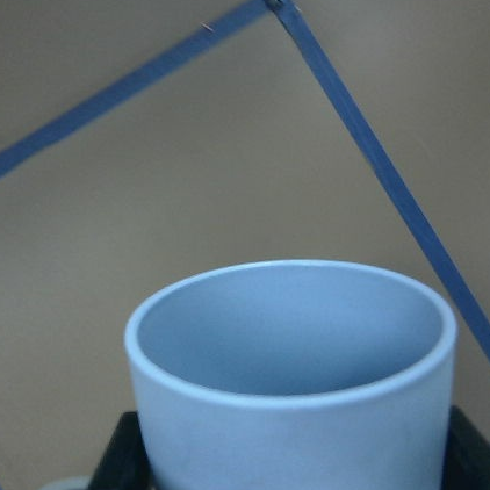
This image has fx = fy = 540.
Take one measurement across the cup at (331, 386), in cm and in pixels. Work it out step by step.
Actual span ~ 8.1 cm
Opposite edges: (134, 386), (451, 386)
Span in pixels = 451 - 134 = 317 px
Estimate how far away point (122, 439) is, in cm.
13.3
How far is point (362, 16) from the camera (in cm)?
26.4
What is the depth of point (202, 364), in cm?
17.3
